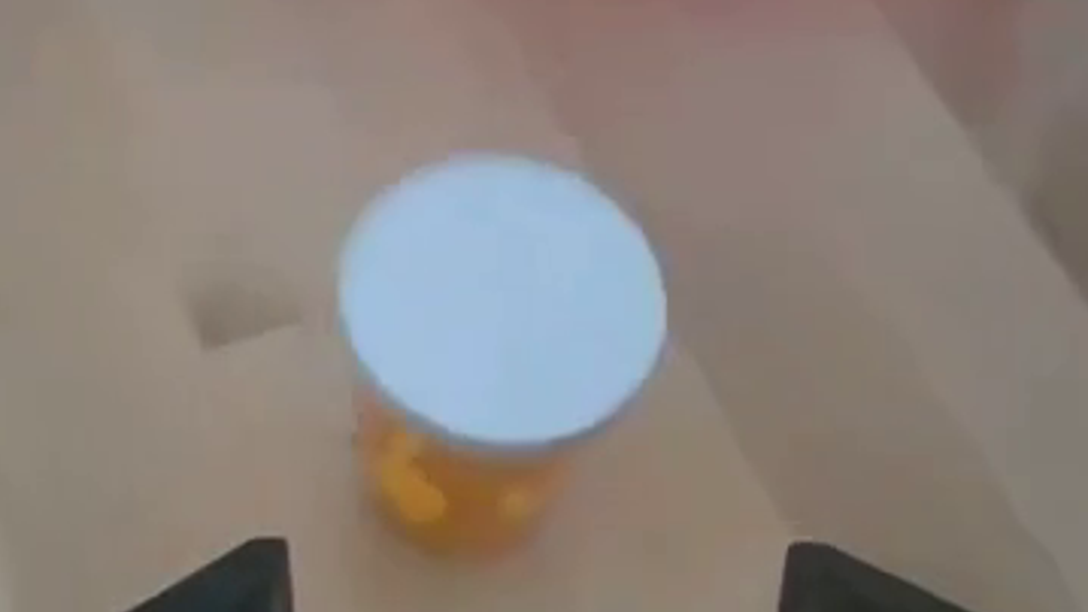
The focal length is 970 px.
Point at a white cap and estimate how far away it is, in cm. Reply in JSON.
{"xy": [498, 262], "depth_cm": 13.7}
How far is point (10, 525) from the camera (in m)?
0.18
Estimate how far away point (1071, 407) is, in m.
0.21
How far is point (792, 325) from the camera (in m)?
0.21
